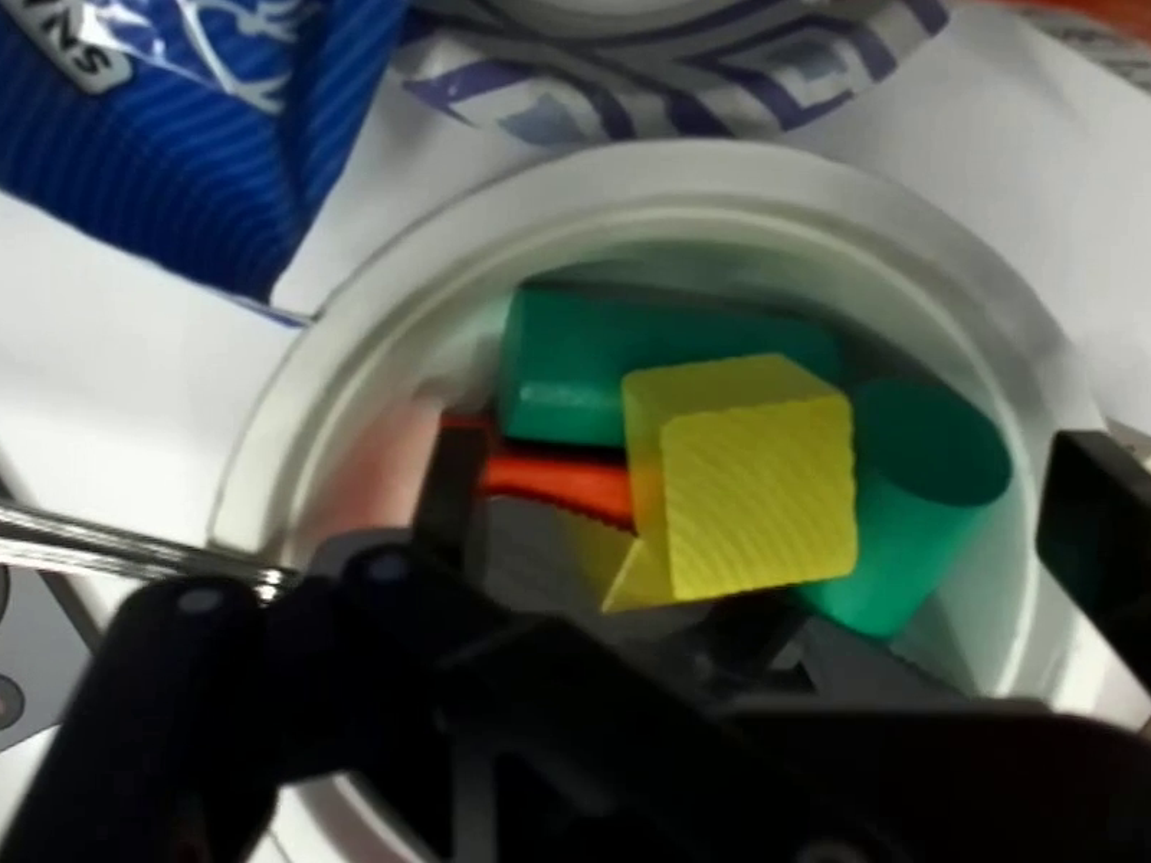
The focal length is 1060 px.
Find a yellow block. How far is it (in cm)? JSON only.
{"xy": [760, 498], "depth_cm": 16.2}
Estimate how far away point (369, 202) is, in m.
0.210
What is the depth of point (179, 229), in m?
0.146
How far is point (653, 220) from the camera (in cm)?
17.3
